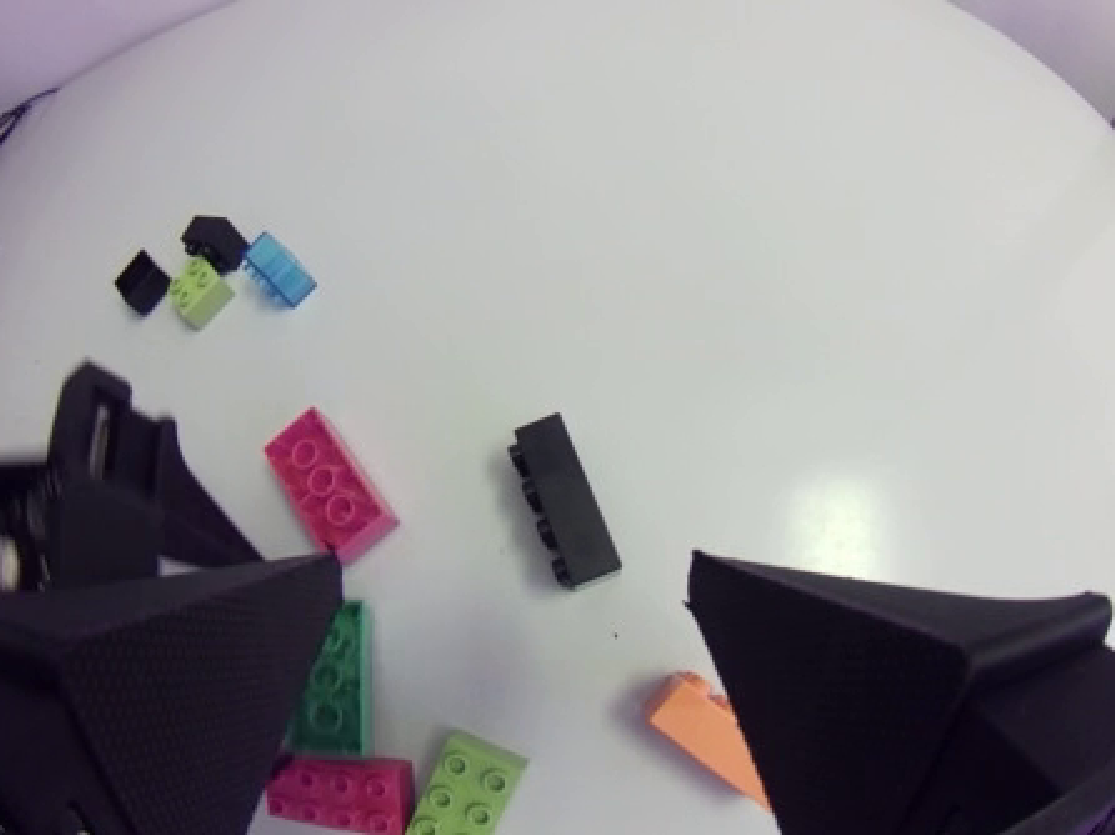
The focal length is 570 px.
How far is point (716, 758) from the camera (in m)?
0.163
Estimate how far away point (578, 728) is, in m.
0.201
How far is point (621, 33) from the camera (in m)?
0.343
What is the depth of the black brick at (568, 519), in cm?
21.2
